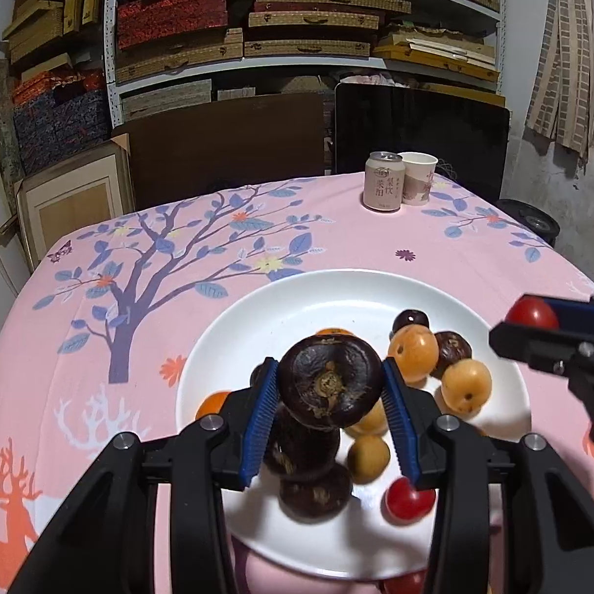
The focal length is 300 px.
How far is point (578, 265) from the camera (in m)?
1.149
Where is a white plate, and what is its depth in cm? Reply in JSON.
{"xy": [356, 544], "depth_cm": 13.2}
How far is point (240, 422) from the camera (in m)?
0.079
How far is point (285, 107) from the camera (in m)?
1.059
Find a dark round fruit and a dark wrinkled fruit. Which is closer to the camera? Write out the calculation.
Dark round fruit: pixel (331, 379), depth ~ 10.6 cm
Dark wrinkled fruit: pixel (454, 348), depth ~ 22.6 cm
Depths: 10.6 < 22.6
Answer: dark round fruit
